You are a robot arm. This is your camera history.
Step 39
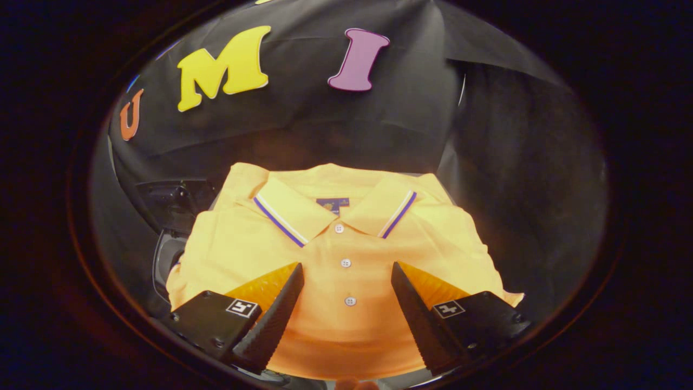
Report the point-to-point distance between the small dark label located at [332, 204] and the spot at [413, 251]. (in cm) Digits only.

9.8

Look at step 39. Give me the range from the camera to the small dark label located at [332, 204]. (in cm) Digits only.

18.4

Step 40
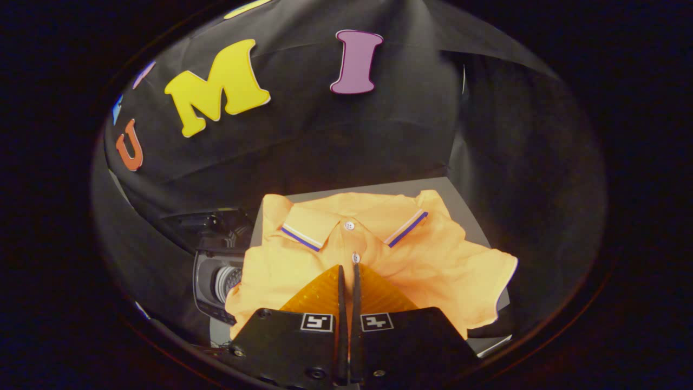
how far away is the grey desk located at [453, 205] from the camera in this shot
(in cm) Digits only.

26.3

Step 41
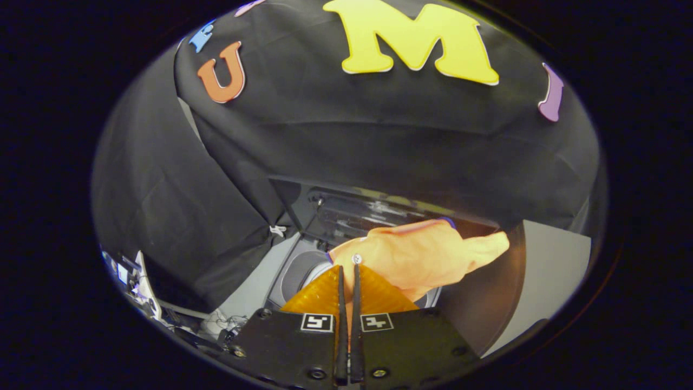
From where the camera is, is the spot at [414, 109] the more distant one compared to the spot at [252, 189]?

Nope.

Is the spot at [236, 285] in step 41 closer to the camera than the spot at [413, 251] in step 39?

Nope.

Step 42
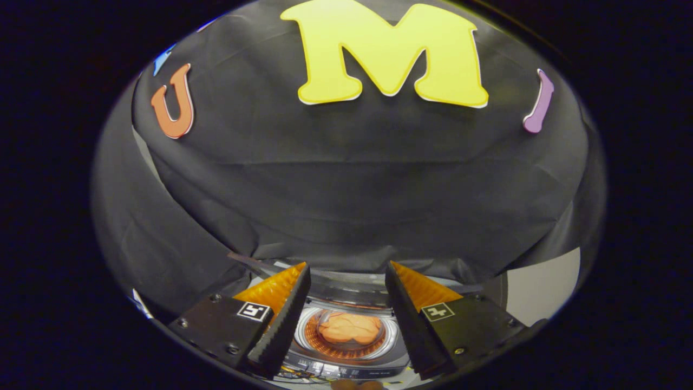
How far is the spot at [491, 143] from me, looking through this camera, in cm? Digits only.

31.9

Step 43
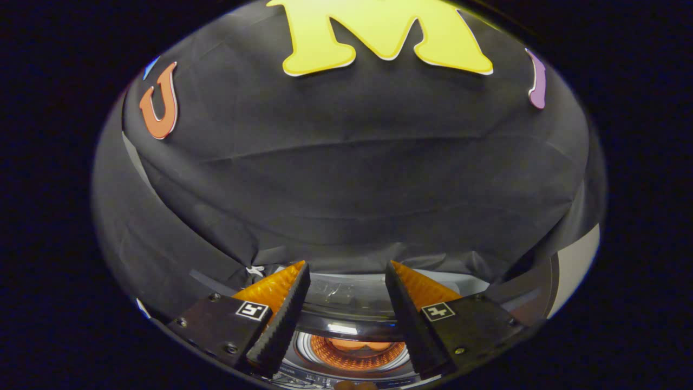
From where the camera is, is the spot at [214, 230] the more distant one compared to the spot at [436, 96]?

Yep.

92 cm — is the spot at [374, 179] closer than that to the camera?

Yep.

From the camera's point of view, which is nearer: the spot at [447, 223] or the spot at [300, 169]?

spot at [300, 169]

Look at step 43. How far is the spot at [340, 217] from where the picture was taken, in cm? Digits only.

59.9

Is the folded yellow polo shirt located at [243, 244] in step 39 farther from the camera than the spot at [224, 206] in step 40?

Nope.

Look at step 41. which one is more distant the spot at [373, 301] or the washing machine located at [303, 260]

washing machine located at [303, 260]

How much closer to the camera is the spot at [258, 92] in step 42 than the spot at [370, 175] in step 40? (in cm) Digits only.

47.0

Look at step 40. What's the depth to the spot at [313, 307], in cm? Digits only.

7.9

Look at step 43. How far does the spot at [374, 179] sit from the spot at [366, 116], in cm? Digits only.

18.8

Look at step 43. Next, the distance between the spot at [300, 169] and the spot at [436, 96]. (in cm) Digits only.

36.0

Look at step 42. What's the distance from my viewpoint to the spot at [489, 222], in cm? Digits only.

59.1

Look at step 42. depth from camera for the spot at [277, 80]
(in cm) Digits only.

25.0

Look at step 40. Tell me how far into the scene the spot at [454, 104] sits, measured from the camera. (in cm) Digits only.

39.6

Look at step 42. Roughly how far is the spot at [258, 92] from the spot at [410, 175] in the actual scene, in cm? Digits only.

44.7

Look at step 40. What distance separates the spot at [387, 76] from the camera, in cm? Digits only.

39.8

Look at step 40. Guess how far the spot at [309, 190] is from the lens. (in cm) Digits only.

76.3

